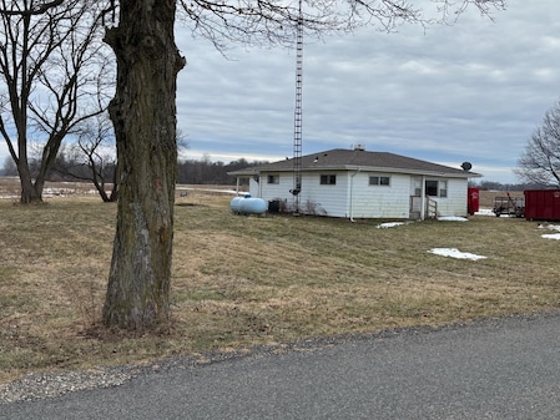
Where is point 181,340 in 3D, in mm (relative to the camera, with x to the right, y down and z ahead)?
(-974, 1293, 5716)

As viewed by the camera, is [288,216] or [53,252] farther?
[288,216]

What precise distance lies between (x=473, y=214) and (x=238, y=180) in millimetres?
14711

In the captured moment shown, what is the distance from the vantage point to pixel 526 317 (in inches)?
280

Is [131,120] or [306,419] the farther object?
[131,120]

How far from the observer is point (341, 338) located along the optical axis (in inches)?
232

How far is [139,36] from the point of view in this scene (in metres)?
5.72

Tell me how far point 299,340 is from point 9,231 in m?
12.0

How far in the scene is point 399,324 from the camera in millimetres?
6598

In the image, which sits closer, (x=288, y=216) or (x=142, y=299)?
(x=142, y=299)

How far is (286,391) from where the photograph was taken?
167 inches

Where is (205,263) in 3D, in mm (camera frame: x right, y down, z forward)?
(-1587, 1135, 12193)

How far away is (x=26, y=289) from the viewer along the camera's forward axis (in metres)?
9.13

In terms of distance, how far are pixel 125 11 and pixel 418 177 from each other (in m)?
23.3

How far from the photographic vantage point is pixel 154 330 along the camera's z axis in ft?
19.3

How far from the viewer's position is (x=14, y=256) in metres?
12.1

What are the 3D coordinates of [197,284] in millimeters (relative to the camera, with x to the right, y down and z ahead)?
(-1410, 1280, 9867)

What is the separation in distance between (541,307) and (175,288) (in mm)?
5509

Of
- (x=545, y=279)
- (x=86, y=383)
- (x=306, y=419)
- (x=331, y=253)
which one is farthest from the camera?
(x=331, y=253)

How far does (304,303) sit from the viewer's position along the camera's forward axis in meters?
8.14

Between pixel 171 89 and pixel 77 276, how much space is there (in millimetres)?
5777

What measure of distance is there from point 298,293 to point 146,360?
4.38m

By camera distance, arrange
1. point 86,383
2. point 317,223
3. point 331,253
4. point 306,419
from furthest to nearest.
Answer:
point 317,223 → point 331,253 → point 86,383 → point 306,419
